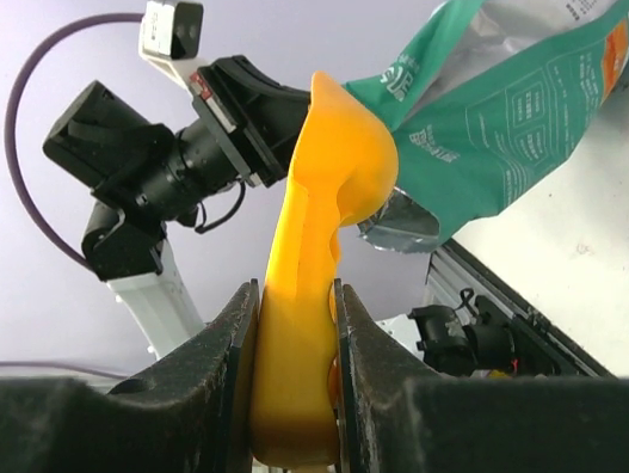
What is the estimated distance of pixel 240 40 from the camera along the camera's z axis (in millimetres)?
739

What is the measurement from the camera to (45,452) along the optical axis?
3.1cm

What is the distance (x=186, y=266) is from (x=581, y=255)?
24.57 inches

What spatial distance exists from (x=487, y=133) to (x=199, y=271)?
625 millimetres

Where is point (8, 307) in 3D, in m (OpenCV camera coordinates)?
(-0.535, 0.124, 0.821)

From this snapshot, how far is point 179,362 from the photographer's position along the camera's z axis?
0.258 ft

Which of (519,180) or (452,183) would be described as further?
(519,180)

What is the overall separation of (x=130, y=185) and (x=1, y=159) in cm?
48.7

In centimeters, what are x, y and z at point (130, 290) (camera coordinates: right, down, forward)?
(-17.9, 5.3, 45.8)

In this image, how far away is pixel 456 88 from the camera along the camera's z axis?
0.337m

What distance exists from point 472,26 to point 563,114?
10.6 centimetres

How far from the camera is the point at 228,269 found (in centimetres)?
86.2

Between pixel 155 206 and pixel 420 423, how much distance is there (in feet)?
1.312

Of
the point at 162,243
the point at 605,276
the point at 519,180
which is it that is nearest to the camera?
the point at 519,180

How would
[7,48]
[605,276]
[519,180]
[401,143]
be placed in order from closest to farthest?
[401,143] → [519,180] → [605,276] → [7,48]

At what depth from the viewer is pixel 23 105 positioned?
2.317 ft

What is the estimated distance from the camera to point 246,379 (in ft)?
0.241

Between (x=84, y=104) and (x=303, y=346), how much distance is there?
1.085 feet

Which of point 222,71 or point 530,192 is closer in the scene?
point 222,71

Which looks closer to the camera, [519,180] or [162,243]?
[519,180]

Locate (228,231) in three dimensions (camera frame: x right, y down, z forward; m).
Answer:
(-0.153, -0.010, 0.838)

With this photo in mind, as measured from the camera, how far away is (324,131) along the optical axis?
7.99 inches

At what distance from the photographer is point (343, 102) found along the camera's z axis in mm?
218
